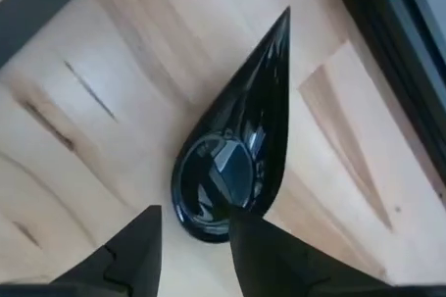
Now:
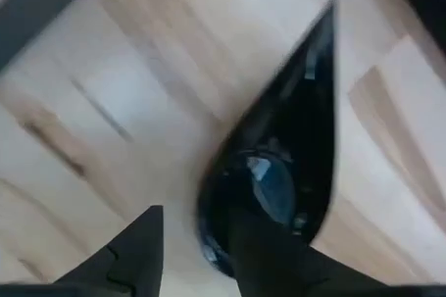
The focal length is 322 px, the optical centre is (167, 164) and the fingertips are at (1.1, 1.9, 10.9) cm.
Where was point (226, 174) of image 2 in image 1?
[198, 152]
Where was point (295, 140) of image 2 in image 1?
[256, 124]
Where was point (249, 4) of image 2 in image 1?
[221, 4]
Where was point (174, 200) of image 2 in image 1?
[153, 173]
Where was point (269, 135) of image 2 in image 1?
[234, 121]
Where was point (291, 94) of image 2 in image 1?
[251, 86]
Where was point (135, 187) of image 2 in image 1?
[120, 161]
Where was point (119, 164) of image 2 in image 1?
[106, 140]
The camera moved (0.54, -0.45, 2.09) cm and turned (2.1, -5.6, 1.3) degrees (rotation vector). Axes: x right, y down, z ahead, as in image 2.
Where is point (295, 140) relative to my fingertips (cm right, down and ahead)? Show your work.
In image 1: (256, 124)
Lens distortion: small
With the camera's turn undone = (256, 124) rotated by (-2.1, 5.6, -1.3) degrees = (290, 132)
Disparity in y = 132 - 140 = -8 px, too small to triangulate
Depth: about 11.4 cm
Right of the camera = (x - centre x) * depth / focal length = (295 - 167) * 11.4 / 322 = 4.5 cm
Down from the camera = (y - centre y) * depth / focal length = (140 - 164) * 11.4 / 322 = -0.8 cm
From the fingertips = (right, down, depth) - fingertips = (4.5, -0.8, 11.4) - (1.1, 1.9, 10.9) = (3.4, -2.7, 0.5) cm
Between the fingers? no
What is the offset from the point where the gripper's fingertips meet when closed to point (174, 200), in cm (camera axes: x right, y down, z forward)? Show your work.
In image 1: (153, 173)
Lens distortion: small
With the camera's turn undone = (153, 173) rotated by (-2.1, 5.6, -1.3) degrees = (185, 185)
Disparity in y = 185 - 200 = -15 px
Pixels from centre = 185 - 164 = 21 px
Depth = (focal length * move down - pixels from centre * move ahead) / disparity = (322 * (-0.45) - 21 * 2.09) / (-15) = (-144.9 - 43.89) / (-15) = -188.79 / (-15) = 12.6 cm
Right of the camera = (x - centre x) * depth / focal length = (174 - 167) * 12.6 / 322 = 0.3 cm
Down from the camera = (y - centre y) * depth / focal length = (200 - 164) * 12.6 / 322 = 1.4 cm
From the fingertips = (right, down, depth) - fingertips = (0.3, 1.4, 12.6) - (1.1, 1.9, 10.9) = (-0.8, -0.5, 1.7) cm
Between the fingers? no
